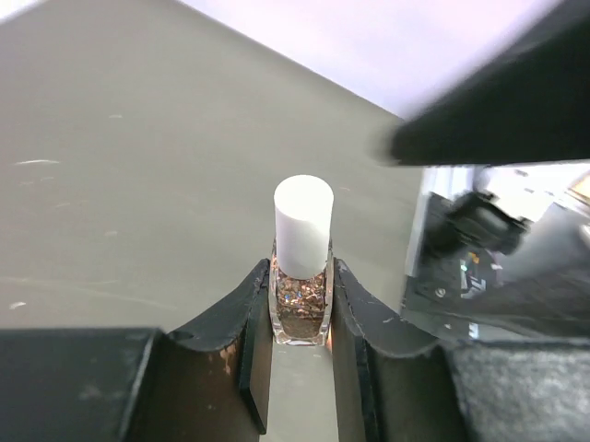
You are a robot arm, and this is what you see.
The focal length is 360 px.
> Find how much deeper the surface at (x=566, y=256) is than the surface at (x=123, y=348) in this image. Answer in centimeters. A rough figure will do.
by 63 centimetres
